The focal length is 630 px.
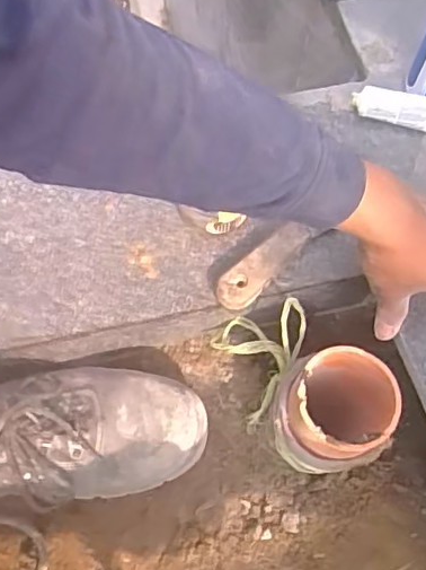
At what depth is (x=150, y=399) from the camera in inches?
21.14

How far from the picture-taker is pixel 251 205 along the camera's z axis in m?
0.380

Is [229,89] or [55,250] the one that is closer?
[229,89]

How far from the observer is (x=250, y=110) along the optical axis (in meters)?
0.347

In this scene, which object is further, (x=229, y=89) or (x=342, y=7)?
(x=342, y=7)

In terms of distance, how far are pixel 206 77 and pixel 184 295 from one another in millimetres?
249

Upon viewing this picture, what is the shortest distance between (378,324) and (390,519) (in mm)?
196

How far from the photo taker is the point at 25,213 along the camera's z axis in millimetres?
579

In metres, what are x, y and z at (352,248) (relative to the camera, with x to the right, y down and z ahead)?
(0.129, -0.034, 0.579)

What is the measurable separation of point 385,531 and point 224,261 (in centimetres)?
28.3

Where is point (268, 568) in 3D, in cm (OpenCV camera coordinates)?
(4.9, 24.5, 54.7)

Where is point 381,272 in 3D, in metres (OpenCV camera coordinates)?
(0.120, -0.009, 0.444)

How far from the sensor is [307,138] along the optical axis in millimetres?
372

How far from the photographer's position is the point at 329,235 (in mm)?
581

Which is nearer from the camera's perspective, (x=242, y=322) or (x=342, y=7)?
(x=242, y=322)

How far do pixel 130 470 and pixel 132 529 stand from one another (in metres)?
0.075

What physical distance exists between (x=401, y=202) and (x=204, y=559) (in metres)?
0.347

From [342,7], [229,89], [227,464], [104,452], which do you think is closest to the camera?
[229,89]

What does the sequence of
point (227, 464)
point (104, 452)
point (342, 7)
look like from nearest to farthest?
point (104, 452) < point (227, 464) < point (342, 7)

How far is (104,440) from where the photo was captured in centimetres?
52.2

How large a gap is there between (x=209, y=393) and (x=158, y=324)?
104mm

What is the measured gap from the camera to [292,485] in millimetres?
567

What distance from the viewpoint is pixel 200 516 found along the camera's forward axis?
1.843 feet
